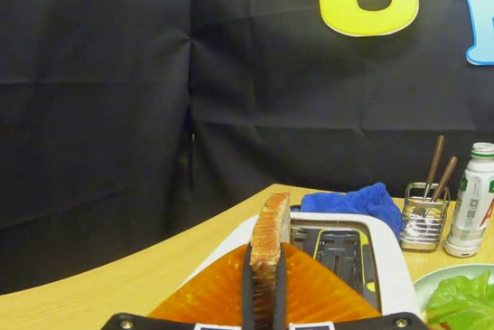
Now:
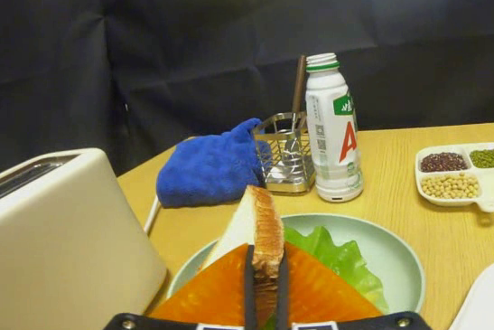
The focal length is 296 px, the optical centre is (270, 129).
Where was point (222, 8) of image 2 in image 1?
[334, 63]
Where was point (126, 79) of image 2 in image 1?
[204, 109]
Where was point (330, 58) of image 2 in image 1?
[491, 149]
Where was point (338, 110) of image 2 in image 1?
[490, 189]
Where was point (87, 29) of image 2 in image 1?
[172, 47]
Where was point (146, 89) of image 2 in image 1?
[227, 125]
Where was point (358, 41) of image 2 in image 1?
[461, 123]
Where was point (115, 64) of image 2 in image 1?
[194, 91]
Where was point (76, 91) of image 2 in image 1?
[149, 111]
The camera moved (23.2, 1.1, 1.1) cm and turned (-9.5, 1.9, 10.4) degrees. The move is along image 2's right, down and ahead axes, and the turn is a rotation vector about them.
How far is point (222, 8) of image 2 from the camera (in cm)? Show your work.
In image 1: (334, 63)
Lens distortion: too large to triangulate
Depth ≈ 72.4 cm
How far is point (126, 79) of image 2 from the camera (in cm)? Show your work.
In image 1: (204, 109)
Lens distortion: too large to triangulate
Depth ≈ 95.3 cm
